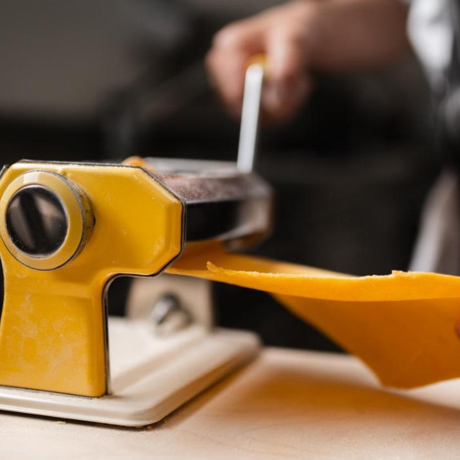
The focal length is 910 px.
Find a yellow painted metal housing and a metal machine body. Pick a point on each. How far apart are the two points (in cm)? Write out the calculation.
Yellow painted metal housing: at (76, 268), depth ~ 51.2 cm
Metal machine body: at (81, 267), depth ~ 51.1 cm
Offset in the image plane ~ 0.3 cm
Depth offset = 51.2 - 51.1 = 0.1 cm
Straight-line distance = sqrt(offset in the image plane**2 + depth offset**2) = sqrt(0.3**2 + 0.1**2) = 0.3 cm
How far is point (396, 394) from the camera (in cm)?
59.3
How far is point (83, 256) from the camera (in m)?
0.507
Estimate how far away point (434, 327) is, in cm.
53.8
